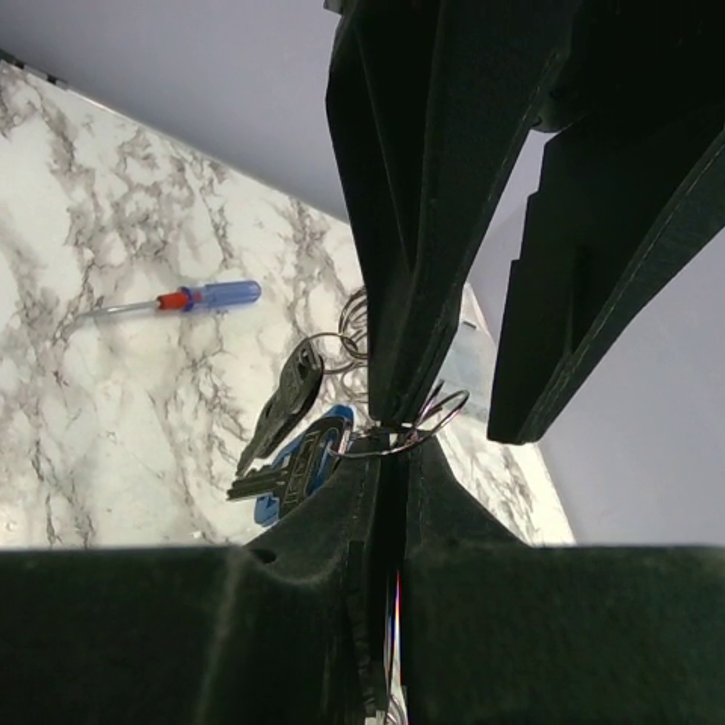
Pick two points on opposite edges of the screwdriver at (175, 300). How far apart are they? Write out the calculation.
Real size ≈ 17.0 cm
Endpoints: (87, 311), (260, 290)
Size in the image = √((260 − 87)² + (311 − 290)²) = 174 px
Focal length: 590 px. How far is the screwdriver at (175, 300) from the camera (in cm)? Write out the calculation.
Depth = focal length × real size ÷ size in the image = 590 × 17.0 ÷ 174 = 57.6 cm
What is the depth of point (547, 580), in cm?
3.4
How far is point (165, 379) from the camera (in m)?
0.497
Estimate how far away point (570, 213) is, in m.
0.132
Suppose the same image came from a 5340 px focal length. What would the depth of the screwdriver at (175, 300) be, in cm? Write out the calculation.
Depth = focal length × real size ÷ size in the image = 5340 × 17.0 ÷ 174 = 521.7 cm
